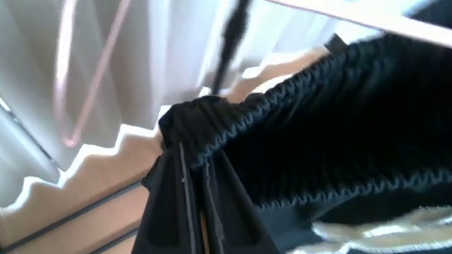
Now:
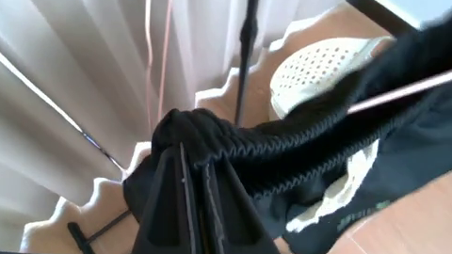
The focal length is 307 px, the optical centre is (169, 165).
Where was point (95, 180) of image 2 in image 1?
[26, 179]
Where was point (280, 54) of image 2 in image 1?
[254, 81]
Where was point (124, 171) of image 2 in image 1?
[63, 174]
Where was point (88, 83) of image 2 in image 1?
[31, 57]
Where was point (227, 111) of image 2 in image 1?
hidden
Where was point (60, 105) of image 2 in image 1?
out of view
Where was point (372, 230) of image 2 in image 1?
out of view
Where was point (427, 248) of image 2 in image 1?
out of view
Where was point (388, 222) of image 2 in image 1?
out of view
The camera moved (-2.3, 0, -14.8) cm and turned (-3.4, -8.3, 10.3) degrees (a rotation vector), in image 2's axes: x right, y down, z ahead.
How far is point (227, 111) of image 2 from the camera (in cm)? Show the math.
Match in image 1: hidden, so can't triangulate
Depth: about 125.1 cm
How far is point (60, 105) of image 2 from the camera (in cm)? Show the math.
Match in image 1: out of view, so can't triangulate
Depth: about 82.9 cm
